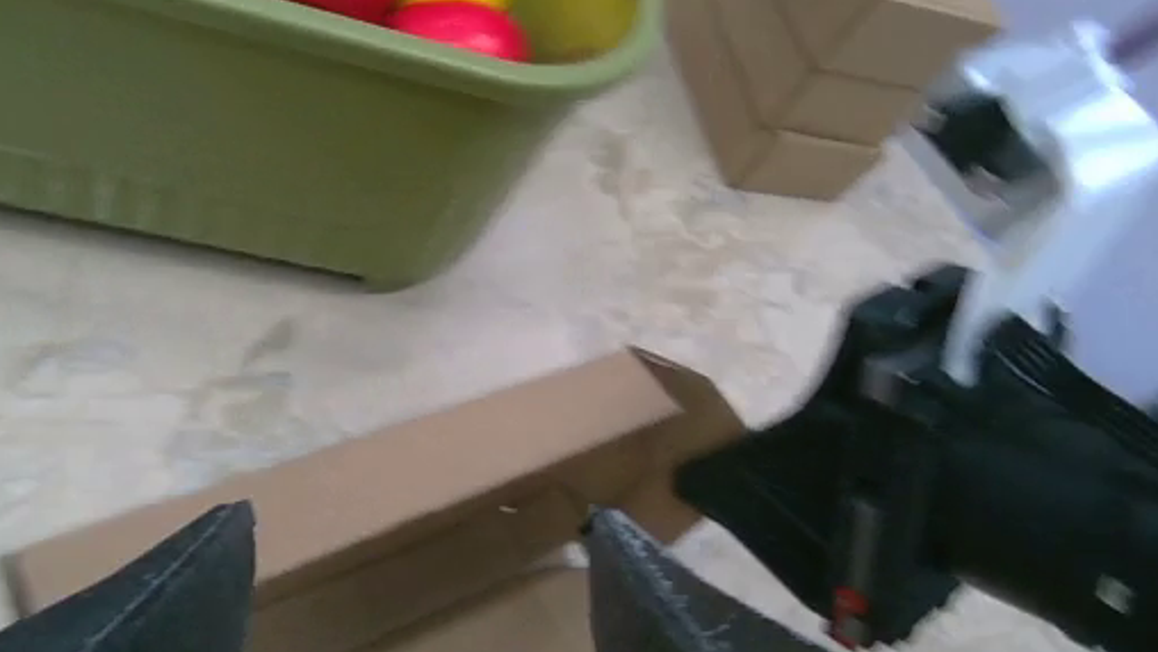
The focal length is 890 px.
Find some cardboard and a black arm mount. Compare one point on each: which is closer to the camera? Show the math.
Cardboard: pixel (796, 96), depth ≈ 51.8 cm
Black arm mount: pixel (912, 484), depth ≈ 21.8 cm
Compare the depths: 21.8 < 51.8
Answer: black arm mount
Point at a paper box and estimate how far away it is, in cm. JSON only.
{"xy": [769, 160], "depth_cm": 56.0}
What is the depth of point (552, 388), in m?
0.281
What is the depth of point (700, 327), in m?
0.510
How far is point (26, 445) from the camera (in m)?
0.345
